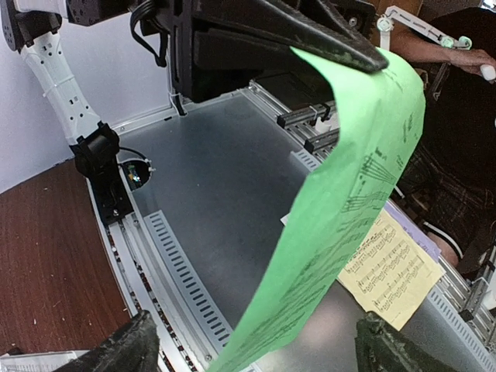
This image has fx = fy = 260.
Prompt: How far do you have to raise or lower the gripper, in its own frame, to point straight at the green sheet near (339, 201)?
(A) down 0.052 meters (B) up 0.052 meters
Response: B

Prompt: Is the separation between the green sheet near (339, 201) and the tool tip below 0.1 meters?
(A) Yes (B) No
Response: A

